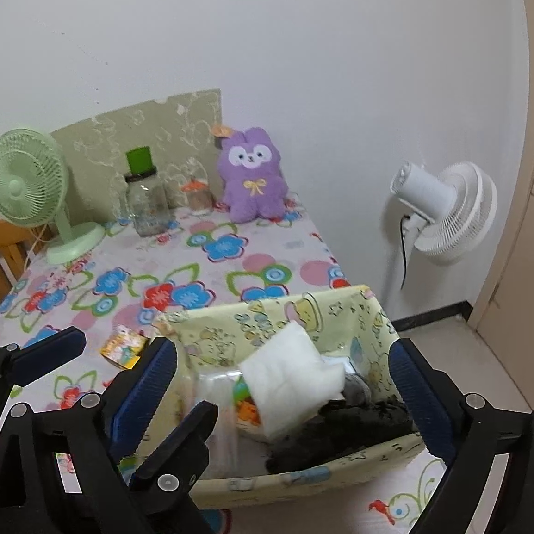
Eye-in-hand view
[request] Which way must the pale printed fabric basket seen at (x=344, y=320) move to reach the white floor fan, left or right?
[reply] Right
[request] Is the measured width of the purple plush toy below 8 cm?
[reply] No
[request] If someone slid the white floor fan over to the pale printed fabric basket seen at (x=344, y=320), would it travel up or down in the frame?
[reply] Down
